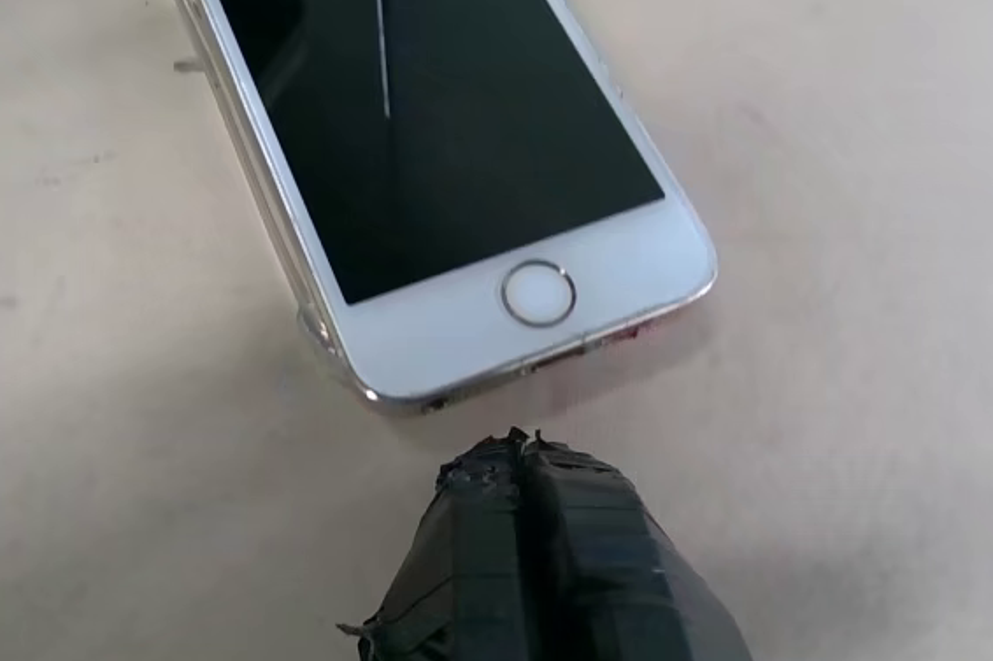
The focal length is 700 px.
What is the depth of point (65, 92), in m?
0.121
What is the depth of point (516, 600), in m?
0.062
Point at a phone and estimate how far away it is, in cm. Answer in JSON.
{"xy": [514, 253], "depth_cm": 10.7}
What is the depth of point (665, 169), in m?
0.116
